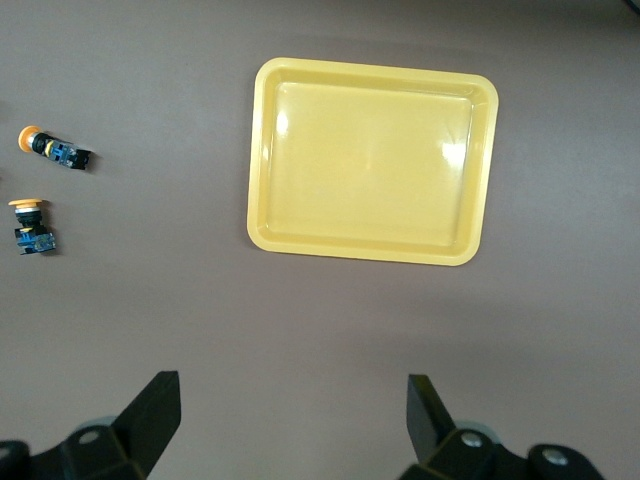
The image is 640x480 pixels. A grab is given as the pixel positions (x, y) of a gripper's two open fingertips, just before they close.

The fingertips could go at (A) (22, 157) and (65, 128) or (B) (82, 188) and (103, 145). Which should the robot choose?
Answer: A

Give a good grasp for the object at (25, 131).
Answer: [[57, 167], [66, 134]]

